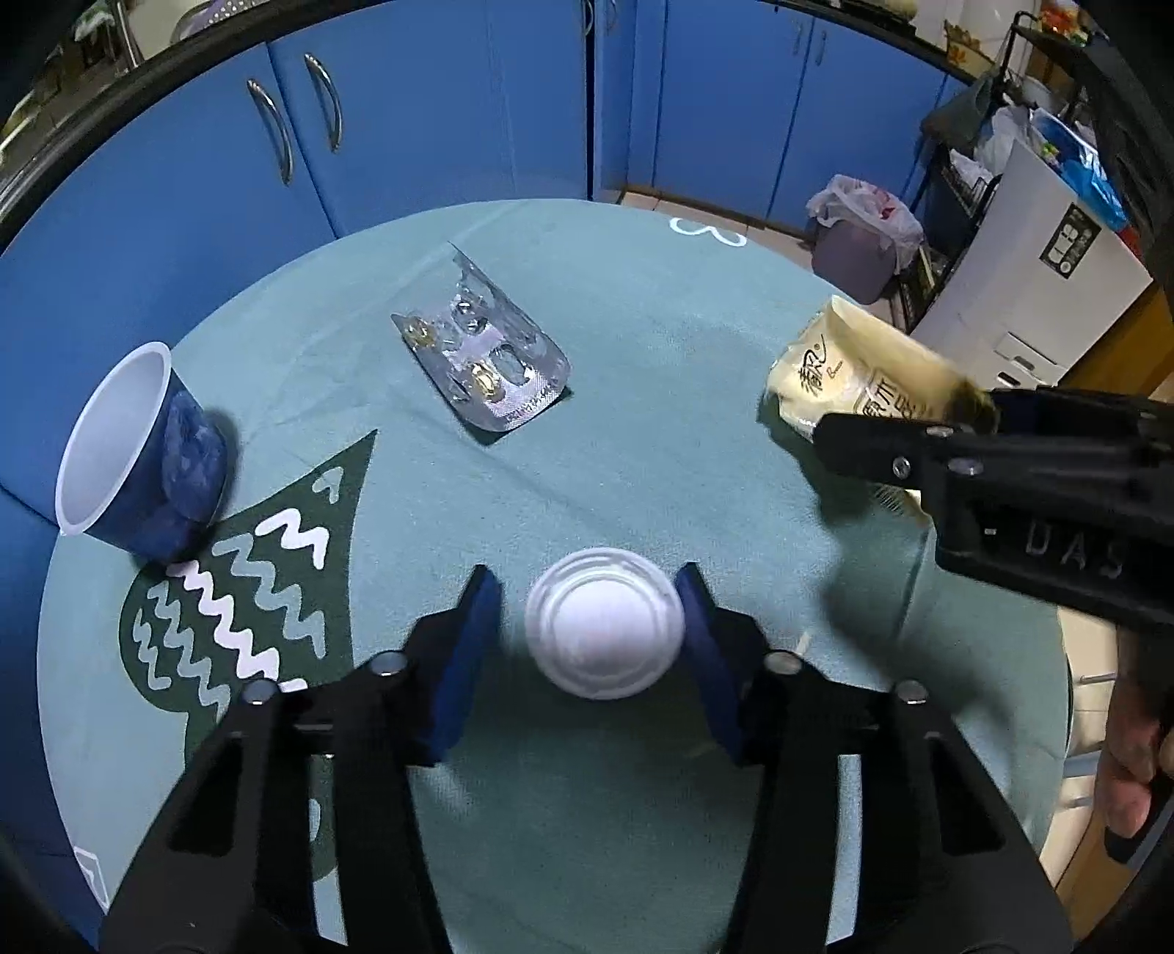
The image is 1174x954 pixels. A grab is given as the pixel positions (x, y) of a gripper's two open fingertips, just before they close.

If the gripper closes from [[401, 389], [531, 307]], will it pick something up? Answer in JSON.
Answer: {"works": true}

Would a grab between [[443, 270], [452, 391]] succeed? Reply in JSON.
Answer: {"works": false, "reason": "slips"}

